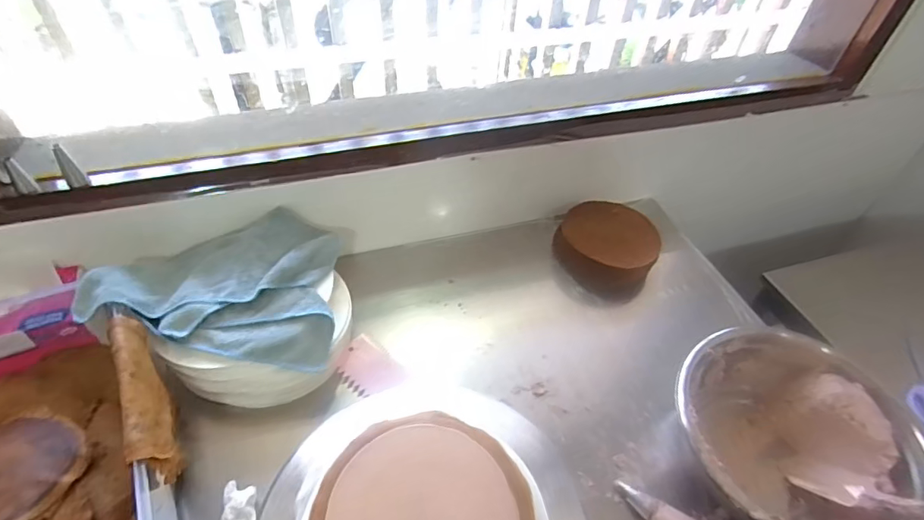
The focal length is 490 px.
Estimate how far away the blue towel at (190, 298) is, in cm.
68.2
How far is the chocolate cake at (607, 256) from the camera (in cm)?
84.6
